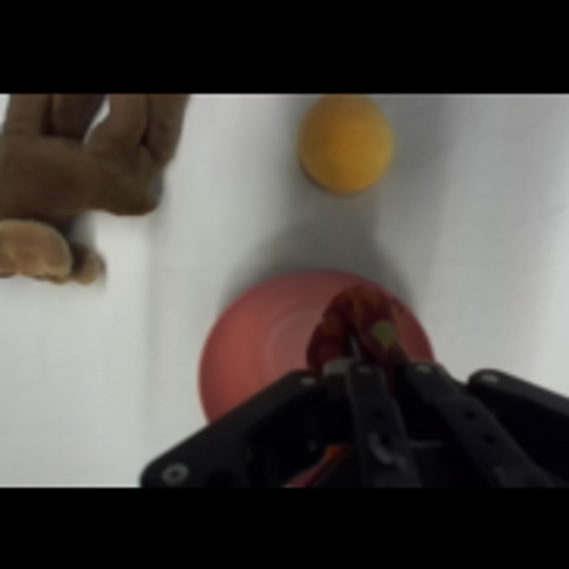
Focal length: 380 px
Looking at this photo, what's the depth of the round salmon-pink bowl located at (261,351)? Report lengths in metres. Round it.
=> That's 0.33m.
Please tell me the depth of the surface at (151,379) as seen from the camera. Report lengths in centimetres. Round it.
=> Somewhere near 35cm.
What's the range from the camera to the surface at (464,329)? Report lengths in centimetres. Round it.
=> 32cm or so.
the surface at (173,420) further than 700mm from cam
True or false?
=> False
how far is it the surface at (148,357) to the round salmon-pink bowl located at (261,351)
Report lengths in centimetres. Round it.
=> About 10cm.
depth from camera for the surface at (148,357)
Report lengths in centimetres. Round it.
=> About 35cm from the camera.
